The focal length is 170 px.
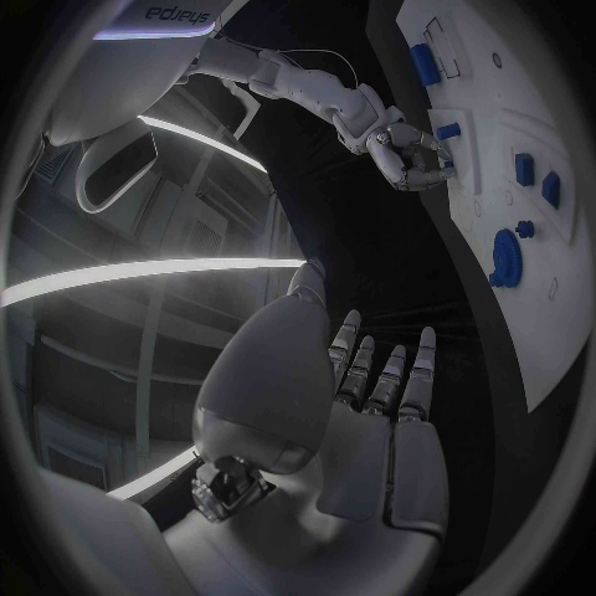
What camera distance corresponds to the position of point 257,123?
47.47 inches

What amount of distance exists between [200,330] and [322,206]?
1907 millimetres

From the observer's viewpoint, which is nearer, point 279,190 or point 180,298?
point 279,190

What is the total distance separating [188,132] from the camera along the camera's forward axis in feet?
4.566

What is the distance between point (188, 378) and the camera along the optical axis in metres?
1.811

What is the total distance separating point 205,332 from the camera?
2.023 meters

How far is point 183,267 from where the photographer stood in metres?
1.339

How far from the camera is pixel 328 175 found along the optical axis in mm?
1235

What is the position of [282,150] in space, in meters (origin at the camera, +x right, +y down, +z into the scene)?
(-0.168, -1.100, 1.320)

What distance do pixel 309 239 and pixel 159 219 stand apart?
2180 mm

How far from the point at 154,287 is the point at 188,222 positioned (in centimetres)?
105.1

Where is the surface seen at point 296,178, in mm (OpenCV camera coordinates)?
(-43, -918, 1435)

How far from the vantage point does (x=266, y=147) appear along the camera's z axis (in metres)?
1.359

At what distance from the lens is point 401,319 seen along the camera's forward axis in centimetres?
117.8

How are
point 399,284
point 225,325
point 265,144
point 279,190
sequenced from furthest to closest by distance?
point 225,325, point 279,190, point 265,144, point 399,284

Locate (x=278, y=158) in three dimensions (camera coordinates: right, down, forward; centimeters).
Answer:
(-21.0, -108.3, 139.0)

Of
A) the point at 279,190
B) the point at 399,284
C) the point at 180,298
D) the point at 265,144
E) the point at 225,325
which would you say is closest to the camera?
the point at 399,284

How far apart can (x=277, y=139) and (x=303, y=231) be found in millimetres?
787

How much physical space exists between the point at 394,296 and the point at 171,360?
2452 millimetres

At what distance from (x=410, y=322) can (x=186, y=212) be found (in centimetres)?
300.8

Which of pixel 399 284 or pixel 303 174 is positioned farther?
pixel 303 174

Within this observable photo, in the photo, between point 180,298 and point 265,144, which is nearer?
point 265,144

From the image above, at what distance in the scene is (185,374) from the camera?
5.887 feet
